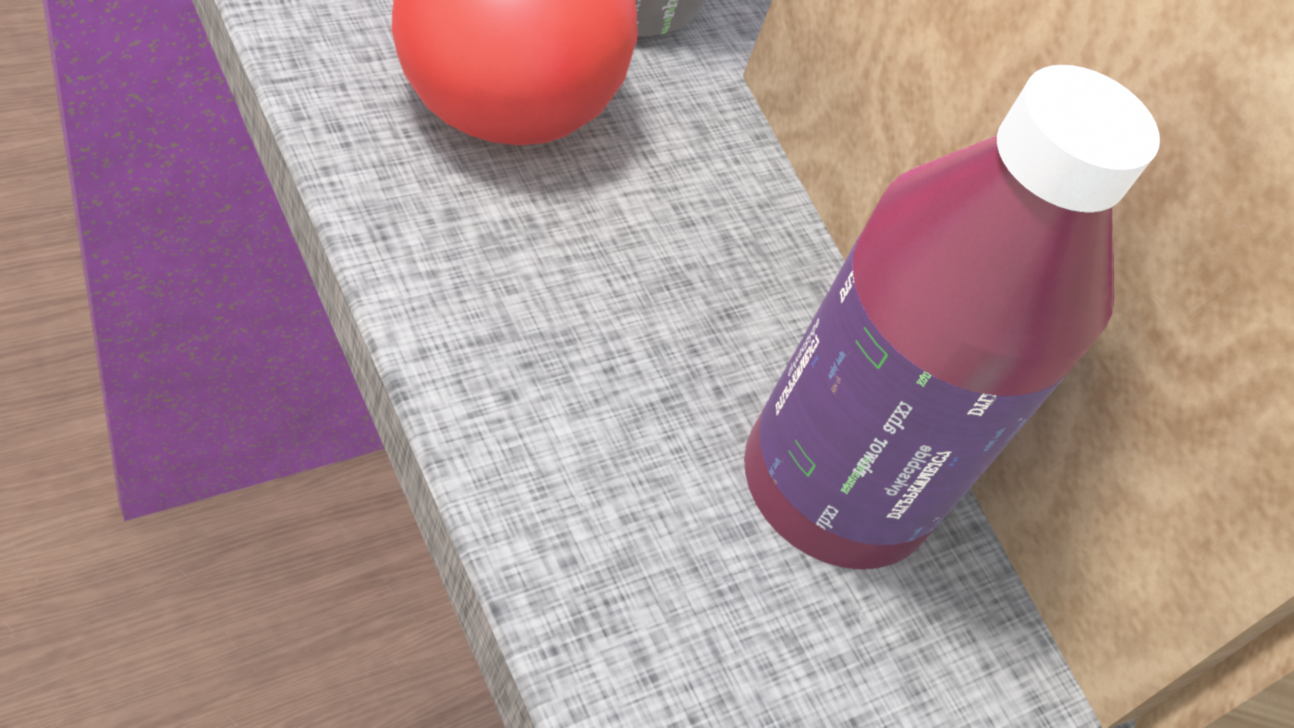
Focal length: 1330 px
breadth of the bottle:
58 millimeters
the bottle distance from viewpoint:
294 millimeters
